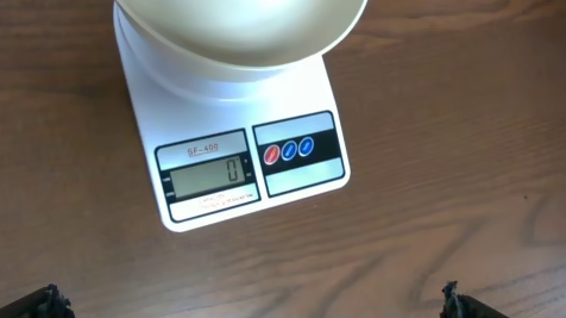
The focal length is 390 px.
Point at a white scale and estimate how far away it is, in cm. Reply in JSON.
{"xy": [246, 155], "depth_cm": 28.8}
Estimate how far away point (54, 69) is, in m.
0.278
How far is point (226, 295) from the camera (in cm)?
28.9
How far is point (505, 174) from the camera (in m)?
0.371
